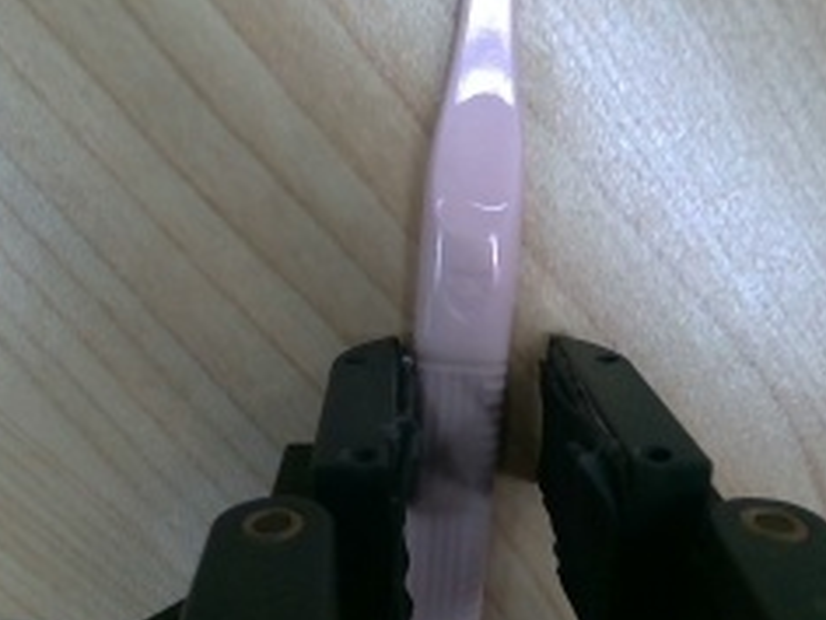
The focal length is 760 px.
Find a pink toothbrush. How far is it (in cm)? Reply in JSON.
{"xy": [474, 162], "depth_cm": 8.8}
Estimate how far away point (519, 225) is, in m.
0.094
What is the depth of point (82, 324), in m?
0.107
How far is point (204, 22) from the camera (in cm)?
9.6
